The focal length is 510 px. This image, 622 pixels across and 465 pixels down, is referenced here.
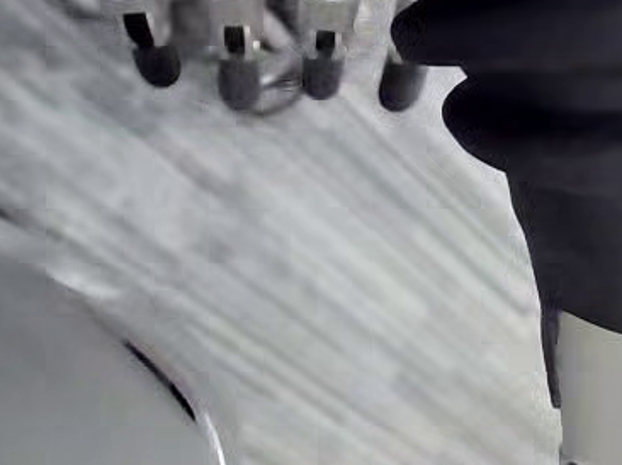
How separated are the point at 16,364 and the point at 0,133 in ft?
1.507

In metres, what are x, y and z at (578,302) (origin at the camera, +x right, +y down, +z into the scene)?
(0.039, 0.010, 0.079)

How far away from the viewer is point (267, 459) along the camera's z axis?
71.2 cm

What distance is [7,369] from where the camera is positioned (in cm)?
16.2

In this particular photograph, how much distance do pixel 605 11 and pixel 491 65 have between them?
0.015 meters

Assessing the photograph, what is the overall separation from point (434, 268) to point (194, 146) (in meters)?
0.436

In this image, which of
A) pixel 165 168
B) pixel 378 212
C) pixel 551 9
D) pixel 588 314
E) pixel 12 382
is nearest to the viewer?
pixel 551 9

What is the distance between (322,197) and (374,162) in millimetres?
108

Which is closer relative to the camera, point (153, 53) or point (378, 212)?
point (153, 53)

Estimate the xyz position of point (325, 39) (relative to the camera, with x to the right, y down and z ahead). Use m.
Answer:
(0.005, -0.067, 0.175)

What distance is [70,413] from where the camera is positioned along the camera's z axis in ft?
0.566

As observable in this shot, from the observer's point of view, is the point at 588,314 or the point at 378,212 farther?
the point at 378,212

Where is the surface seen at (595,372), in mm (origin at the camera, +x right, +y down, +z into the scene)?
(46, 23, 89)

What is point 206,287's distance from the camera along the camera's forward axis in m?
0.658

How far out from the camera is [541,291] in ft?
0.291

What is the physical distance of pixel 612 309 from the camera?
2.97 inches

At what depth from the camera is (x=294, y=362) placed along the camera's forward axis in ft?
2.386

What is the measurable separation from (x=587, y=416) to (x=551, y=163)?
0.196 feet

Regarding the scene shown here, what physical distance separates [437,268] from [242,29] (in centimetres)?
72.9

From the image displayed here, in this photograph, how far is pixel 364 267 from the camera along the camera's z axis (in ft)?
2.560

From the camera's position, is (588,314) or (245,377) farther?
(245,377)

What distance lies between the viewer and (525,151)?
0.214 feet

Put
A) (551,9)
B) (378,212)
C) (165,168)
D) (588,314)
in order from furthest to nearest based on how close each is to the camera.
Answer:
(378,212)
(165,168)
(588,314)
(551,9)
